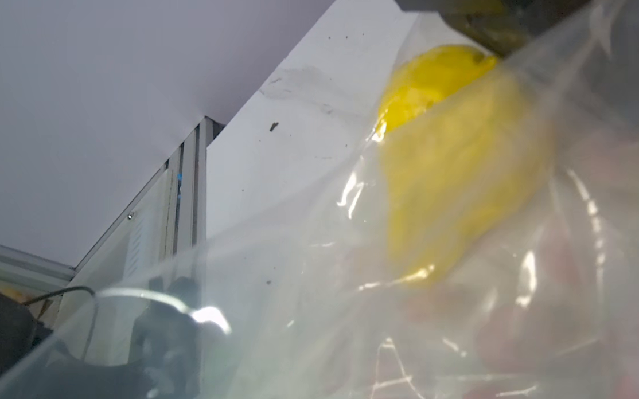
Q1. From the camera's point of view, is the spot at pixel (223, 21) more than 20 centimeters away? Reply YES or NO.
A1. YES.

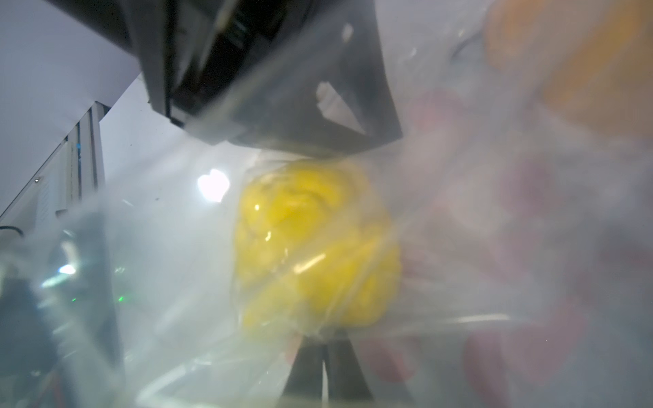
Q2. From the camera's point of view, is the spot at pixel (105, 73) more than 77 centimeters away? Reply YES or NO.
A2. NO.

